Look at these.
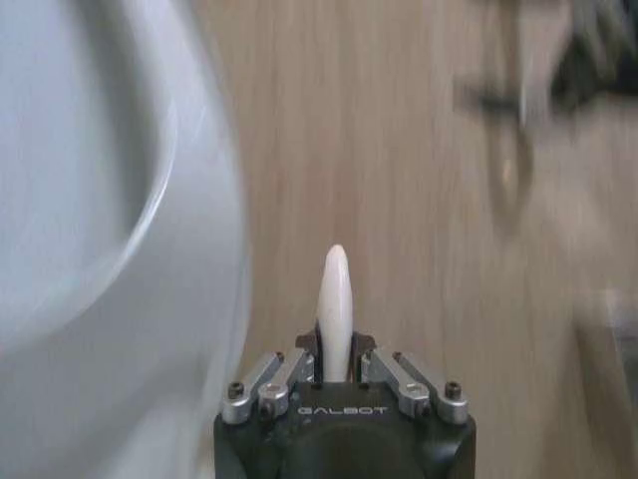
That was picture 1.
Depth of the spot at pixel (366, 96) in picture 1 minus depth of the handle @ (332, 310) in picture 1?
36.7 centimetres
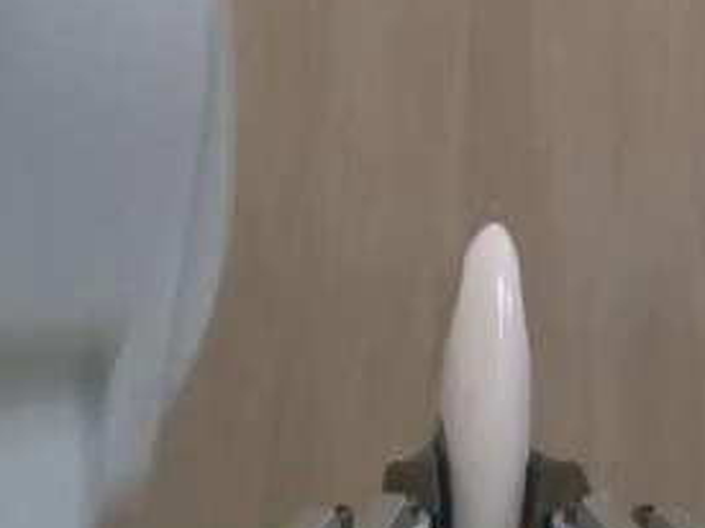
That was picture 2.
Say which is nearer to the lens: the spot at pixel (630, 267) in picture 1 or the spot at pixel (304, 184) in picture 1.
the spot at pixel (630, 267) in picture 1
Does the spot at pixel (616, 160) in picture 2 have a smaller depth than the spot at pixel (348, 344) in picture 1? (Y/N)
N
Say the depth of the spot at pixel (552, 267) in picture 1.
42.5 centimetres
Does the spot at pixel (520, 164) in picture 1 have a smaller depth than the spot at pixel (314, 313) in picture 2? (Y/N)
Y
